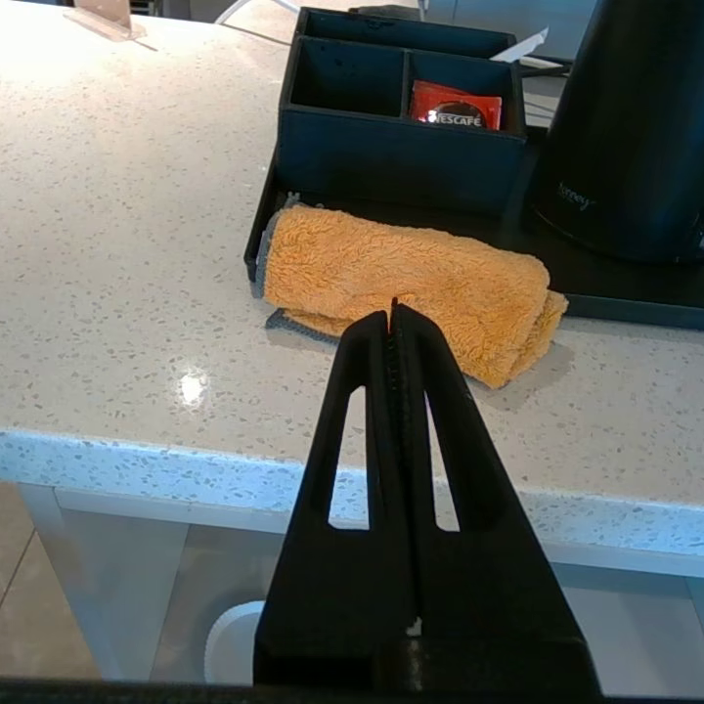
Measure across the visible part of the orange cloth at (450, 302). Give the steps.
Real span ≈ 15.3 cm
Endpoints: (269, 244), (553, 335)
Apparent span = √((553 − 269)² + (335 − 244)²) = 298 px
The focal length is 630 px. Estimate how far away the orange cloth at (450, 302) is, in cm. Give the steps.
Distance from the camera = focal length × real span ÷ apparent span = 630 × 15.3 ÷ 298 = 32.3 cm
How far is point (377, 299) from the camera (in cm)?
32.2
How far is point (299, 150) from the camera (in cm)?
41.7
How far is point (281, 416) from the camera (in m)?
0.296
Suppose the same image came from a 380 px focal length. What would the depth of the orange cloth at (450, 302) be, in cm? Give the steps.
Distance from the camera = focal length × real span ÷ apparent span = 380 × 15.3 ÷ 298 = 19.5 cm
